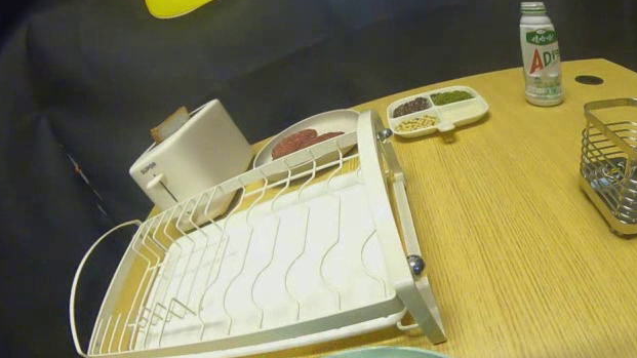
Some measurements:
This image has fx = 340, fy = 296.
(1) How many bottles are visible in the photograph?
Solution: There is one bottle visible.
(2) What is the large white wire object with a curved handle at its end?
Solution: A dish drying rack
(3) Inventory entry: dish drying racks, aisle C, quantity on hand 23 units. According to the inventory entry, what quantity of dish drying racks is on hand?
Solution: The quantity on hand is 23 units.
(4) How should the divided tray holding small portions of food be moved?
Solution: Keep it level to avoid spilling
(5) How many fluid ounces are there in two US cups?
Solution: Two US cups contain 16 US fluid ounces.
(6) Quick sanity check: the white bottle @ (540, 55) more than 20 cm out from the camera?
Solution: yep
